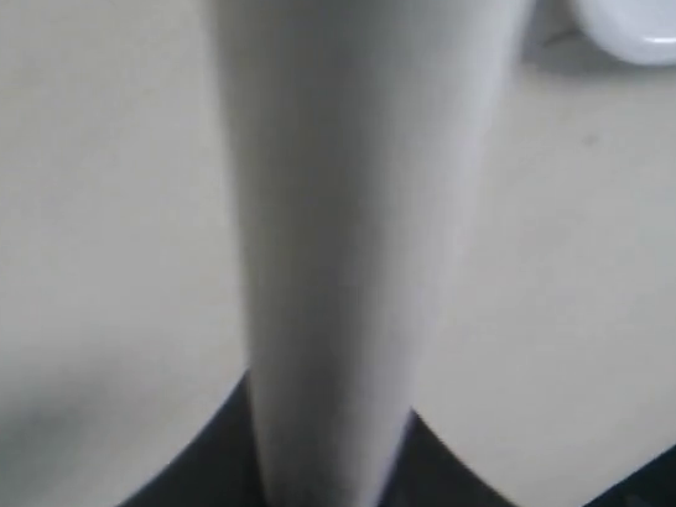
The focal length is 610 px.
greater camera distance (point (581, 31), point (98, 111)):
Point (581, 31)
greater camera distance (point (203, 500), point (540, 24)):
Point (540, 24)
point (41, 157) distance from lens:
118 millimetres
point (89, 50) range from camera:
111 millimetres
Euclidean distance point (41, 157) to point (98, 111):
14 millimetres
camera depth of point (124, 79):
116 millimetres
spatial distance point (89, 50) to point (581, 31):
110 millimetres
